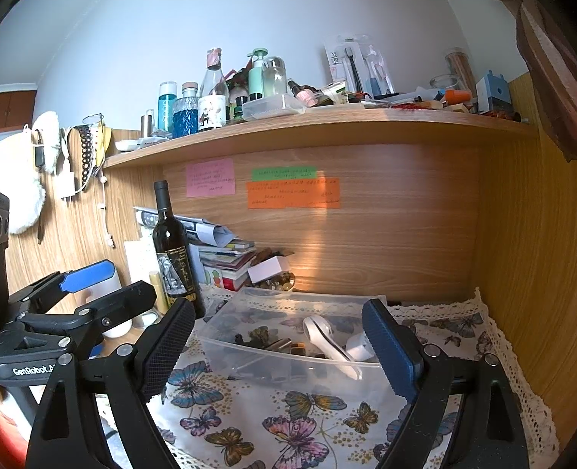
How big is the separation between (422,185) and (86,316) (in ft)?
1.685

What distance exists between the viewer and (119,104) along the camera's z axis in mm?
570

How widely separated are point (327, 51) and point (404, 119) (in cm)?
27.5

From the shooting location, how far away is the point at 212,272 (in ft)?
1.522

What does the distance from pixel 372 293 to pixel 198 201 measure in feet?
1.573

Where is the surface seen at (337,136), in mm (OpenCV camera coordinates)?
(76, -151, 337)

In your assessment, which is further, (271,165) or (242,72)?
(271,165)

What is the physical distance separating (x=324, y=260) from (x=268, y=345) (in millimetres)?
231

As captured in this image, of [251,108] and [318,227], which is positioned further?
[318,227]

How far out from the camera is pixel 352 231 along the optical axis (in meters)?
0.477

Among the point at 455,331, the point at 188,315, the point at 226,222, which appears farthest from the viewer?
the point at 226,222

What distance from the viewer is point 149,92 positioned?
52.7 cm

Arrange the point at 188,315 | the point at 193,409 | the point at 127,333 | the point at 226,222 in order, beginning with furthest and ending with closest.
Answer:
the point at 226,222 → the point at 127,333 → the point at 193,409 → the point at 188,315

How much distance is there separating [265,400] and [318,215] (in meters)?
0.364

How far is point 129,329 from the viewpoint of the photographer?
1.260 feet

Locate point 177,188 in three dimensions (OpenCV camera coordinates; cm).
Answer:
(-29.8, -12.7, 57.3)

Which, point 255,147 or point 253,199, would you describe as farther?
point 253,199

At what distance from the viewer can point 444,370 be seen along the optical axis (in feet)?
0.182

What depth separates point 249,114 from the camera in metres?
0.250

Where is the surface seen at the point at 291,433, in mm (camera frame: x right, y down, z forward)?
(6, 224, 193)

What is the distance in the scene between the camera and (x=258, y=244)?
546 millimetres

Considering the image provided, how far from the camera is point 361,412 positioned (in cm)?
21.3

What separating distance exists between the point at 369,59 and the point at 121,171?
585 millimetres
